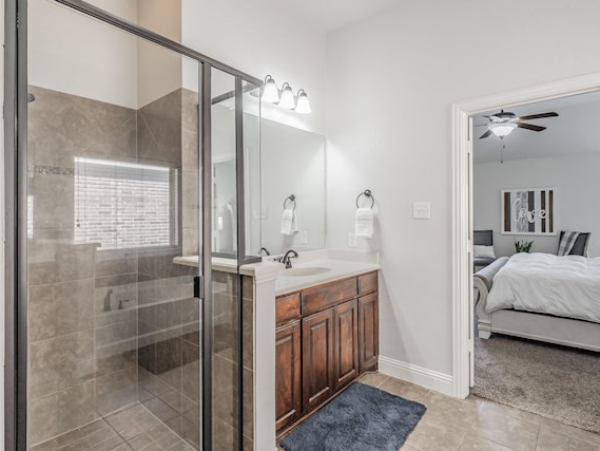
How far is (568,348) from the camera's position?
3187 mm

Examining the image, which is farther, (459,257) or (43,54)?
(459,257)

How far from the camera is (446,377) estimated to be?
2442 mm

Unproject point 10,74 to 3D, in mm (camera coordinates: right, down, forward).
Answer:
(-803, -418, 984)

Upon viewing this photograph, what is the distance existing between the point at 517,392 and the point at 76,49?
131 inches

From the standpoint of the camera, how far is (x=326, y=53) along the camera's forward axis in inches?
125

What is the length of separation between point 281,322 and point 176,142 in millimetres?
1130

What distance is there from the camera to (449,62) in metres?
2.43

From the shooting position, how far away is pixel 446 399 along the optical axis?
2.36m

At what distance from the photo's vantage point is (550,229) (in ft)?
20.0

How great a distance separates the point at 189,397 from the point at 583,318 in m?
3.36

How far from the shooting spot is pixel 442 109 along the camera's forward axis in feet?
8.08

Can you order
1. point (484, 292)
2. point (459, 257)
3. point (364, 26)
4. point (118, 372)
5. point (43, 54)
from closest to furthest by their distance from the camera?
1. point (43, 54)
2. point (118, 372)
3. point (459, 257)
4. point (364, 26)
5. point (484, 292)

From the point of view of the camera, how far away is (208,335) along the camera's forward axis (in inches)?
67.9

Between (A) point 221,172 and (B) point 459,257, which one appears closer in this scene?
(A) point 221,172

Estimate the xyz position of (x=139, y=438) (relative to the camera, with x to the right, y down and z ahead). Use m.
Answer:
(-0.78, 1.04, 1.71)

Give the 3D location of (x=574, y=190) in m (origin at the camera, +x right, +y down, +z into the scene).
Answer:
(4.73, -0.60, 5.87)

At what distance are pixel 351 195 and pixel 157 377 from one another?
1.95 metres

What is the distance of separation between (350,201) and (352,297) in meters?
0.87

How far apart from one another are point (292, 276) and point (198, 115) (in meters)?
1.34

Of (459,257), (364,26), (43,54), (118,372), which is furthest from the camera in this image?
(364,26)

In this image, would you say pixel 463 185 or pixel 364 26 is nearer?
pixel 463 185

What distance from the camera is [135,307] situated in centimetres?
179
